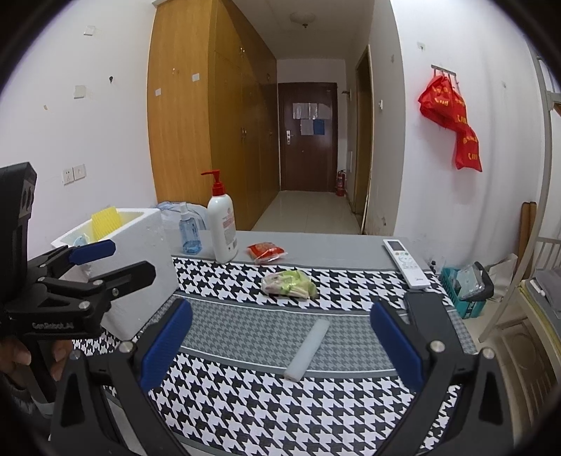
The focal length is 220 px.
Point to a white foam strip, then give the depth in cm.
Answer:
[309,351], 25.1 cm

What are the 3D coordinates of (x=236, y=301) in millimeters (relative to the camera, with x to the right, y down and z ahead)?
(-76, 109, 354)

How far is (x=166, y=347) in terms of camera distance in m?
0.08

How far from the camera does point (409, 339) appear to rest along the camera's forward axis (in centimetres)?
6.9

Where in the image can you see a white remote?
(407, 263)

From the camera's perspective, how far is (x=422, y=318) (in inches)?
10.66

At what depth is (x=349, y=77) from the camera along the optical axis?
2606 millimetres

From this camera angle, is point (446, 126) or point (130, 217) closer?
point (130, 217)

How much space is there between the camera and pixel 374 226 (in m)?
1.79

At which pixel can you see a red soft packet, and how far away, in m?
(267,253), 0.453 m

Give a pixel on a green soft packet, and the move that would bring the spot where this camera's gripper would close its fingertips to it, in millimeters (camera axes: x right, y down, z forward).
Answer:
(289, 284), offset (14, 40, 225)

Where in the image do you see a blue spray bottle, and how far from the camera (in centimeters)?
[189,235], 49.1 centimeters

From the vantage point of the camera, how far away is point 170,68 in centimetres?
109.2

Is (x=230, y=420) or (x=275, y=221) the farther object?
(x=275, y=221)

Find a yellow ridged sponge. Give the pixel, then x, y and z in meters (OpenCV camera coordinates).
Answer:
[104,221], at (-0.340, -0.033, 0.311)

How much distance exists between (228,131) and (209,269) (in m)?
1.55

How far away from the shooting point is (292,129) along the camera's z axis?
136.45 inches

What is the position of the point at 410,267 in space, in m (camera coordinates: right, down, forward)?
(0.268, 0.060, 0.384)

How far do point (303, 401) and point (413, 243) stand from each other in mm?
1428

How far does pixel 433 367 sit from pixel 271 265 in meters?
0.41

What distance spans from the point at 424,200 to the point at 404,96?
669 mm

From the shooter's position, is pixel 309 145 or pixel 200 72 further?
pixel 309 145

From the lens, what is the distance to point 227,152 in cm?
165.4
